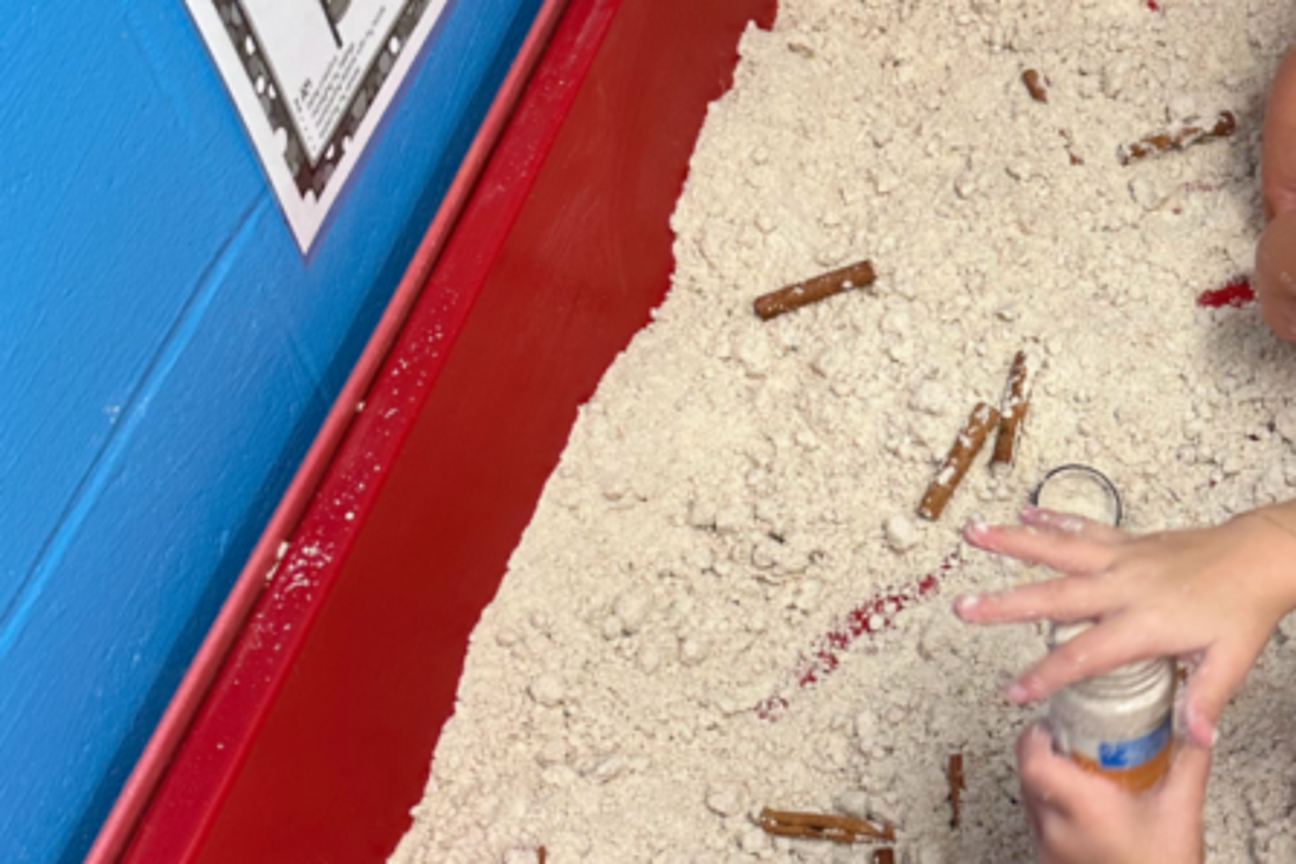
As far as I can tell, the small plastic jar @ (1117, 694) is 31.4 inches from the camera.
As far as I can tell, the spot at (56, 239) is 32.3 inches from the camera.
As far as I can tell, the spot at (360, 450) is 37.8 inches from the camera.
As far as I can tell, the spot at (674, 366) is 45.5 inches from the camera.
As far as I can tell, the spot at (195, 711) is 35.3 inches from the camera.
The distance of the small plastic jar @ (1117, 694) from the spot at (360, 450) is about 12.9 inches.
